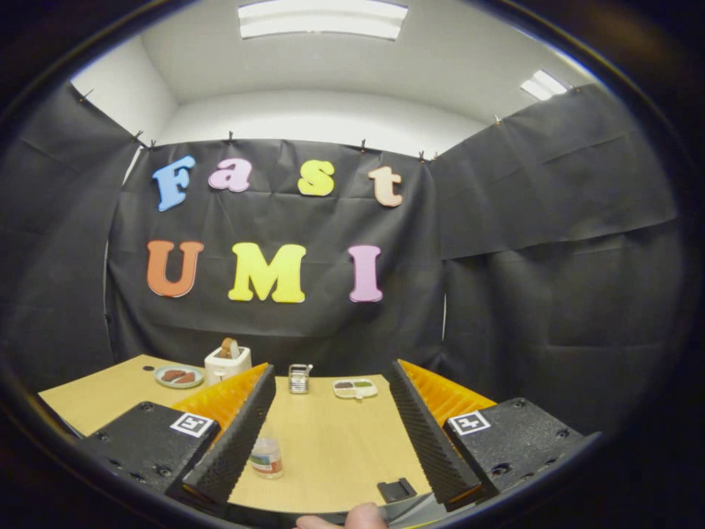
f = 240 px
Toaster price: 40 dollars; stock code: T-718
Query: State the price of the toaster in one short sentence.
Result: The toaster costs 40 dollars.
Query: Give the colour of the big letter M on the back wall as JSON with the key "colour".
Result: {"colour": "yellow"}
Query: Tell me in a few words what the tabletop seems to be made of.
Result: Light wood or wood laminate
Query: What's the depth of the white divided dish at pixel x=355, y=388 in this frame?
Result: 76.3cm
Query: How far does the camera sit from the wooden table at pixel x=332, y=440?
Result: 45.1cm
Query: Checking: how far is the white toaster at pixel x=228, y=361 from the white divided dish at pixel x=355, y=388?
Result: 45.6cm
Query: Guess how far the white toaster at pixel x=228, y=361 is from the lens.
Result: 62.1cm
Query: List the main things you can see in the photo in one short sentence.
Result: I can see colourful letters on black curtains, a table with a toaster, a plate, a divided dish and a clear bottle, and two gripper jaws.
